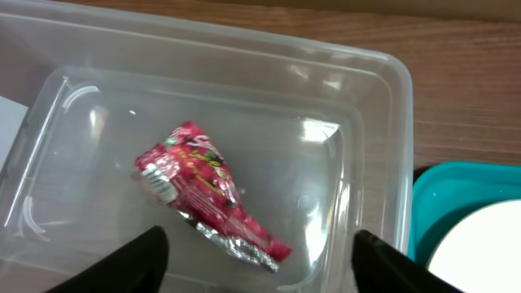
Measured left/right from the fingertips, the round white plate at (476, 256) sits 0.18 m right.
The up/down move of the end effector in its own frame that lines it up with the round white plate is 0.11 m down.
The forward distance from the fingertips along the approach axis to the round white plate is 0.09 m.
